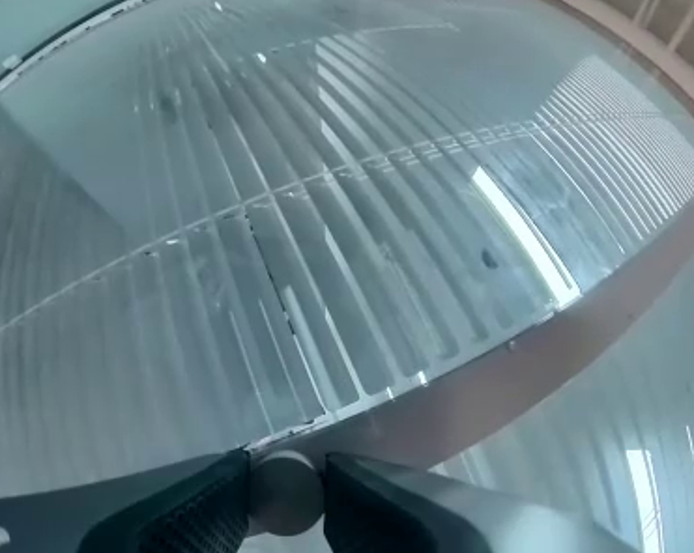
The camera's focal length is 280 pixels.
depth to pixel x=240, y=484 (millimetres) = 76
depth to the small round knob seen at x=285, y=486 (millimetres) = 84
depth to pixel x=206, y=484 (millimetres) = 58
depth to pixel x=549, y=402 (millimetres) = 132
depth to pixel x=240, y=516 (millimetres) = 74
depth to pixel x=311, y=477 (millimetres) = 87
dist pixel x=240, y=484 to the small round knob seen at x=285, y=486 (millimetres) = 17
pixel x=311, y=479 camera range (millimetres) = 86
